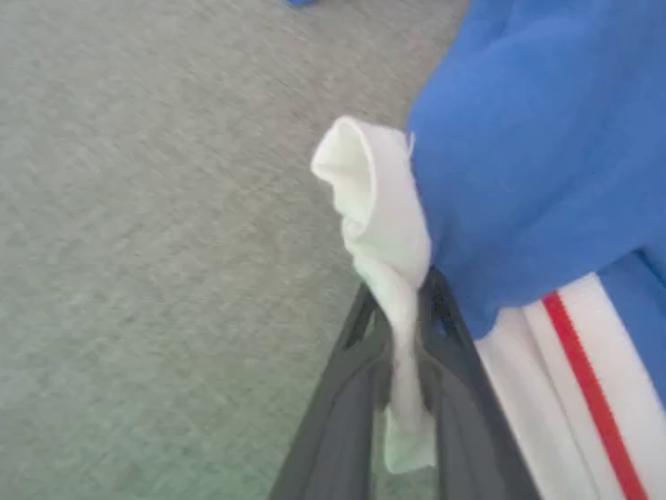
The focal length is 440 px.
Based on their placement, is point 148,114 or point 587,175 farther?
point 148,114

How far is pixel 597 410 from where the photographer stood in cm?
9.0

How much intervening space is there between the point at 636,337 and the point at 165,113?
139 millimetres

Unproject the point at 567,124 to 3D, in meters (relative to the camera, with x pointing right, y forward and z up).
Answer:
(0.049, 0.085, 0.026)

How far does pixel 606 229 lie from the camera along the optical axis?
9.2cm

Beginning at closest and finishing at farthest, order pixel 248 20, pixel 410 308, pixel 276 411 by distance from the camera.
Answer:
pixel 410 308 → pixel 276 411 → pixel 248 20

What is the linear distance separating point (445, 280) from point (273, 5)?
0.115 m

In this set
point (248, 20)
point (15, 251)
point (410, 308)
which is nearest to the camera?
point (410, 308)

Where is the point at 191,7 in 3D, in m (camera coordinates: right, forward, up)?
(-0.047, 0.152, 0.081)

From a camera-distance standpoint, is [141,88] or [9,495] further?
[141,88]

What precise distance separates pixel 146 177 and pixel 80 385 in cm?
5.3

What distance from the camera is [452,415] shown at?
6.5 centimetres

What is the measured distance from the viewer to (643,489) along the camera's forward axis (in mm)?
84

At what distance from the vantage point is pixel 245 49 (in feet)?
0.468

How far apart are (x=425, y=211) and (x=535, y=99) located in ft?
0.109

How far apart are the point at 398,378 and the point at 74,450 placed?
0.240 feet

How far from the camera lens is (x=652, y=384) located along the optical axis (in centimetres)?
8.8

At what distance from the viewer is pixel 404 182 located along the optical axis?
0.089 metres

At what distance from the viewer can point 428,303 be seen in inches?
3.41

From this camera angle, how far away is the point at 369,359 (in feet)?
0.249

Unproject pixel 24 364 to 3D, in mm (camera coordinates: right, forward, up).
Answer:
(-69, 115, -26)

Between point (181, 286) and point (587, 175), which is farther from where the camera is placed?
point (181, 286)

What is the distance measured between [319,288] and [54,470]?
0.217ft
